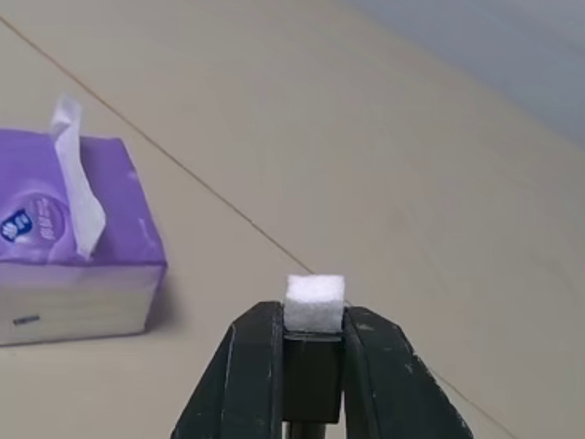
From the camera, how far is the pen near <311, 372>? Approx. 4.7 inches
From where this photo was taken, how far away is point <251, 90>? Approx. 27.9 inches
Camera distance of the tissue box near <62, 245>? Approx. 12.4 inches
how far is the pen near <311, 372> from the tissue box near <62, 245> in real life Approx. 9.1 inches
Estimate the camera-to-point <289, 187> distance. Approx. 22.7 inches
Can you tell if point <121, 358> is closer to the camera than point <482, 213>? Yes
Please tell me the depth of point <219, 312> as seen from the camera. Approx. 16.3 inches
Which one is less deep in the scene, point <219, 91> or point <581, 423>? Point <581, 423>
